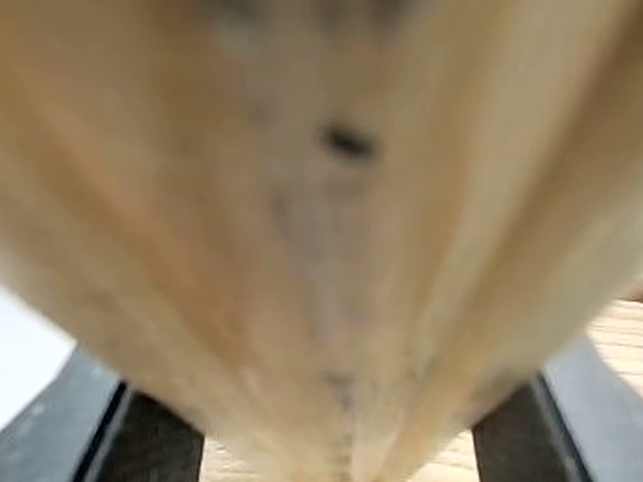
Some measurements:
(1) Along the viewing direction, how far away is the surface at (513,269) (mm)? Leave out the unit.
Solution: 48
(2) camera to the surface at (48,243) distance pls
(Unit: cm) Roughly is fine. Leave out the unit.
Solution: 5
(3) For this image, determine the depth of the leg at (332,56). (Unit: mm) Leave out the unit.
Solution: 33
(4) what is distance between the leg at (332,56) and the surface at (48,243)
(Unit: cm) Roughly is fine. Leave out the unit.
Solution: 3
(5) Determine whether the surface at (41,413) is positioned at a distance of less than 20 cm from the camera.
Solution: Yes.
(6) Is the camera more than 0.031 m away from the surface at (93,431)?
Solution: Yes.
